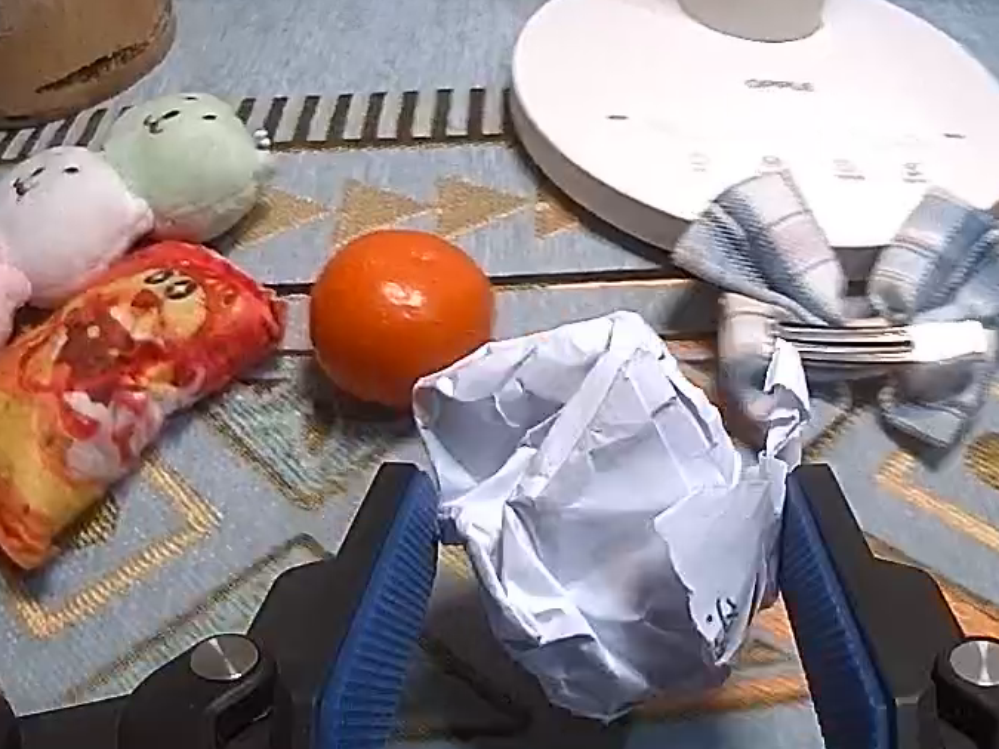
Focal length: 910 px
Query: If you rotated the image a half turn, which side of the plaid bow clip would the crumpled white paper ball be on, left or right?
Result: right
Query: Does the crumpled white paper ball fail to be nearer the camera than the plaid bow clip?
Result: no
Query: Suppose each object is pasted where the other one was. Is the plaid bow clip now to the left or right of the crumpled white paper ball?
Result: left
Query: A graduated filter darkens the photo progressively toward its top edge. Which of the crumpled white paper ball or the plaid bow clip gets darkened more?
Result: the plaid bow clip
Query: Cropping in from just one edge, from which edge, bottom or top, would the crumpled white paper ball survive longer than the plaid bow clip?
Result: top
